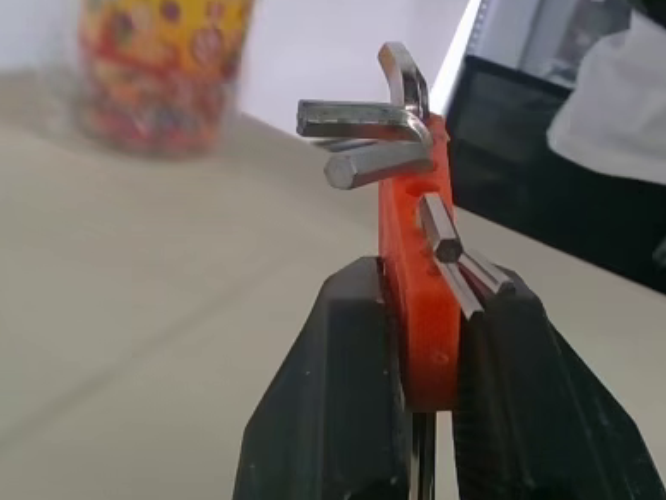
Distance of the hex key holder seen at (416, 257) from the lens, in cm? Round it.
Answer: Roughly 8cm from the viewpoint.
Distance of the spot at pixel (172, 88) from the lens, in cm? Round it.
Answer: Roughly 55cm from the viewpoint.
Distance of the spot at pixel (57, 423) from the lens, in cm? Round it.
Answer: Roughly 30cm from the viewpoint.
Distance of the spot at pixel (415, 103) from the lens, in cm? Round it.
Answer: Roughly 10cm from the viewpoint.
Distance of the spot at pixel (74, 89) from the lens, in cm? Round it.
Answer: Roughly 58cm from the viewpoint.
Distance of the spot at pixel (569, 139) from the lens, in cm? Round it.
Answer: Roughly 84cm from the viewpoint.
